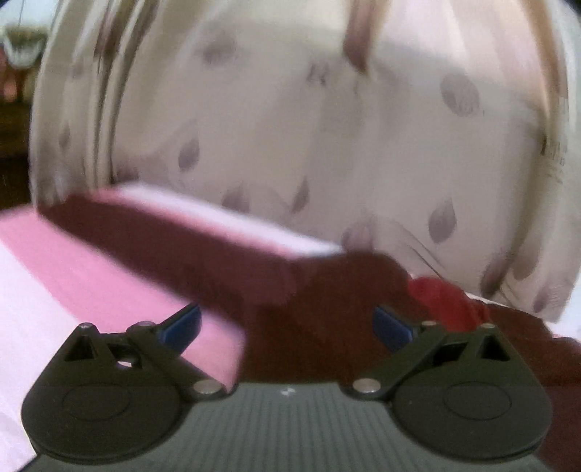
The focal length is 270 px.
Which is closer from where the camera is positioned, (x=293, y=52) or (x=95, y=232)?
(x=95, y=232)

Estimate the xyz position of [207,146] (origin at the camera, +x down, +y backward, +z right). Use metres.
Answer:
(-0.181, -0.488, -0.159)

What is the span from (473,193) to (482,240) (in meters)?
0.089

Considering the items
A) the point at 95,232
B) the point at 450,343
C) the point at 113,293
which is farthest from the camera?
the point at 95,232

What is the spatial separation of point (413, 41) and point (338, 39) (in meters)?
0.130

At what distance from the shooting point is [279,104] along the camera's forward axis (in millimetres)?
429

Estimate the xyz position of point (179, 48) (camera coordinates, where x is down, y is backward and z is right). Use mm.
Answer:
(-389, -415, -225)

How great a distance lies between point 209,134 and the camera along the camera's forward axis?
0.479 m

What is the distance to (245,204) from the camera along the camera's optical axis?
1.631 ft

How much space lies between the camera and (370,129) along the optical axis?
0.402 meters

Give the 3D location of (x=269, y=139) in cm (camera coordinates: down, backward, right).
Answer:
(-17.5, -45.2, -3.5)

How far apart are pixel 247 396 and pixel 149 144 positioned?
1.915 ft

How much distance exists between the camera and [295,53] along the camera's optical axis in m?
0.393

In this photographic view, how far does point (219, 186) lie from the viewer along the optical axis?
0.505 meters

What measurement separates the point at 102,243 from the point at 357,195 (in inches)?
15.09

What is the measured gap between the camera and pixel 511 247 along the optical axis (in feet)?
1.257

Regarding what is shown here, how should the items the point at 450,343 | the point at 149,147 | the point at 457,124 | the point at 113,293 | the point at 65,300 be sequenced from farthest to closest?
the point at 149,147
the point at 457,124
the point at 113,293
the point at 65,300
the point at 450,343

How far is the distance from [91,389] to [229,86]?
51.4cm

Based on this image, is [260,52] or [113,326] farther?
[260,52]

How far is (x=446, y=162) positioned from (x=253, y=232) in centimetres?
34.1

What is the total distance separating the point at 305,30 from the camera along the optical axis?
0.374 meters

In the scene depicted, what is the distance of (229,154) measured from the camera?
1.577 ft

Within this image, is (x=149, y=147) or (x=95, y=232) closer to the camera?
(x=95, y=232)
